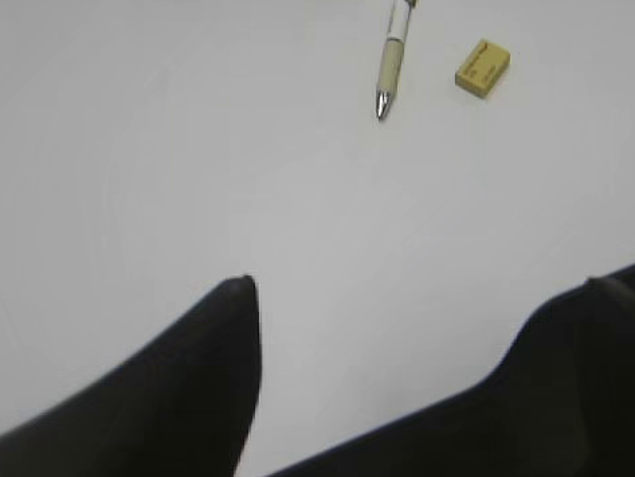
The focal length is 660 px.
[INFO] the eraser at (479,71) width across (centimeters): 2.2
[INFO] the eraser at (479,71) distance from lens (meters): 0.377
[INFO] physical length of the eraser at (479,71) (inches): 1.2
